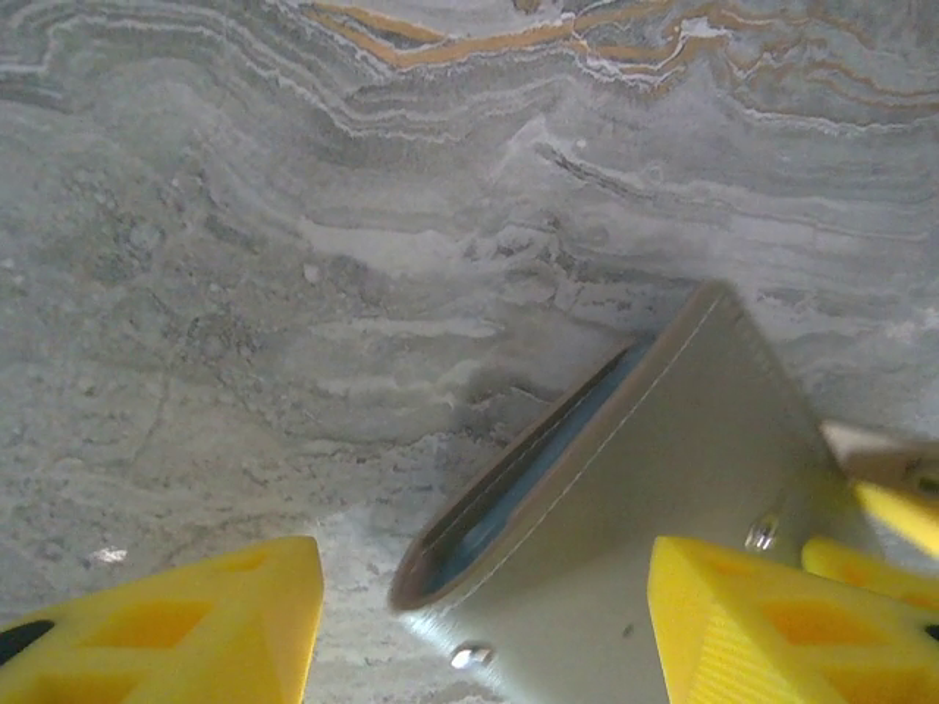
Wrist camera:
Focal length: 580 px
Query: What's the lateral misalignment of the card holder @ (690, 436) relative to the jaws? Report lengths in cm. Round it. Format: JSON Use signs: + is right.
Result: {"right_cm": 4}
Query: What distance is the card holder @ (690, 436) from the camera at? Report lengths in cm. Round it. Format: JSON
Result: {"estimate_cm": 10}
